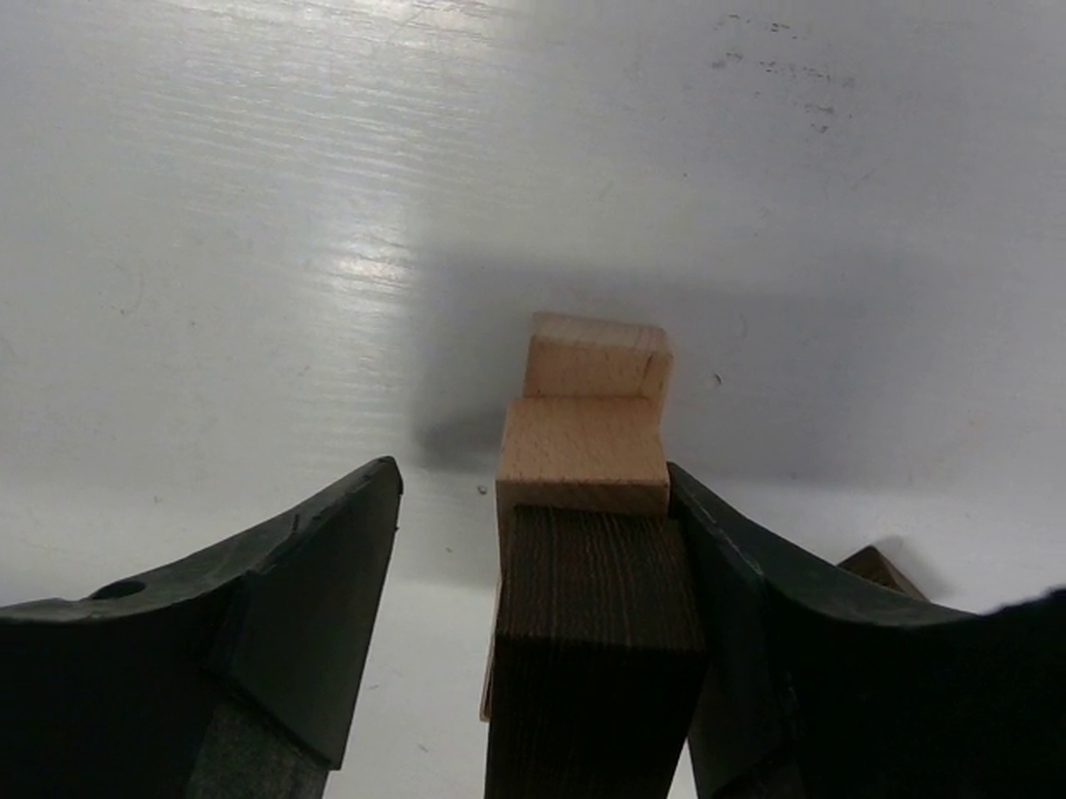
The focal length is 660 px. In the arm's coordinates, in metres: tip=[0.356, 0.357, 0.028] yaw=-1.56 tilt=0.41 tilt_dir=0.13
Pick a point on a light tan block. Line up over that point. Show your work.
Light tan block: pixel (578, 357)
Spot straight below the gripper: (523, 477)
Offset right in the picture ~ 0.012 m
Offset up in the picture ~ 0.027 m
Picture right, in the arm's axes = (cos(yaw), sin(yaw)) = (cos(-1.56), sin(-1.56)) = (0.011, -1.000)
Picture up, in the arm's axes = (-sin(yaw), cos(yaw)) = (1.000, 0.011)
Move = offset right * picture right + offset up * picture up = 0.012 * (0.011, -1.000) + 0.027 * (1.000, 0.011) = (0.027, -0.012) m
New position = tip + move = (0.356, 0.357) + (0.027, -0.012) = (0.383, 0.345) m
Distance to move = sqrt(0.027**2 + (-0.012)**2) = 0.030 m
Lined up to begin with (within 0.02 m)? 0.030 >= 0.02, so no
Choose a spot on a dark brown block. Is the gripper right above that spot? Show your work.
Dark brown block: pixel (602, 650)
Spot straight below the gripper: (523, 477)
Offset right in the picture ~ 0.017 m
Offset up in the picture ~ 0.010 m, after correcting for the viewing angle (in raw pixels, the point is below the landing spot)
Picture right, in the arm's axes = (cos(yaw), sin(yaw)) = (cos(-1.56), sin(-1.56)) = (0.011, -1.000)
Picture up, in the arm's axes = (-sin(yaw), cos(yaw)) = (1.000, 0.011)
Move = offset right * picture right + offset up * picture up = 0.017 * (0.011, -1.000) + 0.010 * (1.000, 0.011) = (0.010, -0.017) m
New position = tip + move = (0.356, 0.357) + (0.010, -0.017) = (0.366, 0.340) m
Distance to move = sqrt(0.010**2 + (-0.017)**2) = 0.01972 m
Lined up (within 0.02 m)? 0.01972 < 0.02, so yes
